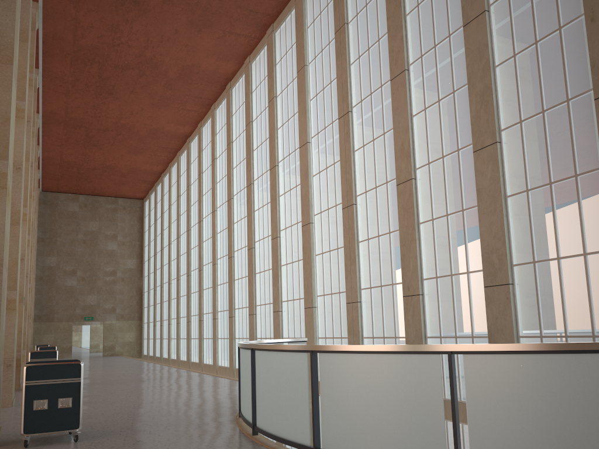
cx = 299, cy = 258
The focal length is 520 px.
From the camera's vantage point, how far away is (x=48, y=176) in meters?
49.2

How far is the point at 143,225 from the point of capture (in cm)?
5797

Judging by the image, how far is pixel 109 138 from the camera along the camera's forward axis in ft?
132

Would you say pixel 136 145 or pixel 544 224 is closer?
pixel 544 224

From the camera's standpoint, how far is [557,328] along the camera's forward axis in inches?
441

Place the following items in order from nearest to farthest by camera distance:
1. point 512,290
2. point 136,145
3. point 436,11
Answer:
point 512,290
point 436,11
point 136,145

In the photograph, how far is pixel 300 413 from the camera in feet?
27.2

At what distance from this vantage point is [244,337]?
2845 centimetres

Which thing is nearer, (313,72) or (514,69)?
(514,69)

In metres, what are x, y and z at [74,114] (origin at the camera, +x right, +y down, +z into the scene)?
(-15.59, -9.96, 35.89)

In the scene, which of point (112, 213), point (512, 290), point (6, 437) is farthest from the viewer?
point (112, 213)

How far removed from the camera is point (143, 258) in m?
57.2

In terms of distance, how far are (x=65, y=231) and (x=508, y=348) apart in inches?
2200

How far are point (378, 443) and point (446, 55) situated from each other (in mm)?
11683

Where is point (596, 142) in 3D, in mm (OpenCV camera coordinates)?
(6055, -2357, 10559)

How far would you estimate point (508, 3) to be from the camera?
1272cm

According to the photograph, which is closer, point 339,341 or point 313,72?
point 339,341

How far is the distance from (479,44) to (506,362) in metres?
10.2

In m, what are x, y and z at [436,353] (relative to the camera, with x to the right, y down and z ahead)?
(1.72, 1.19, 6.50)

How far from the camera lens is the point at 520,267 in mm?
12135

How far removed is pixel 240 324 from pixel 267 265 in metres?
5.00

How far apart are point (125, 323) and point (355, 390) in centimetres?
5283

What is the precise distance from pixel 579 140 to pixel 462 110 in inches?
148
